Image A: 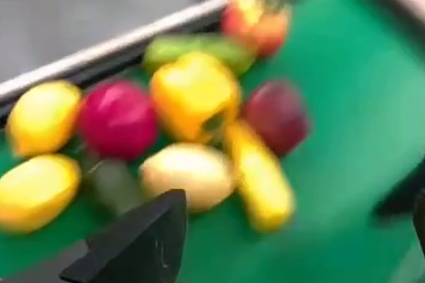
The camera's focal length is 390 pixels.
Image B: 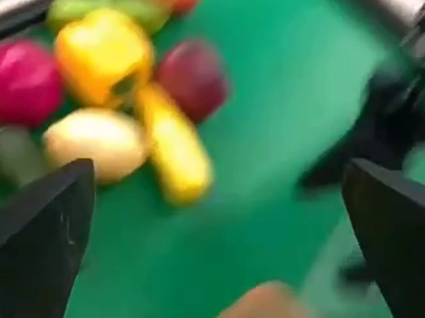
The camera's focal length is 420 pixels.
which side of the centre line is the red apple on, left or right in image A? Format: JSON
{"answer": "left"}
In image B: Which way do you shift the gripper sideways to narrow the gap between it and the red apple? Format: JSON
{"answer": "left"}
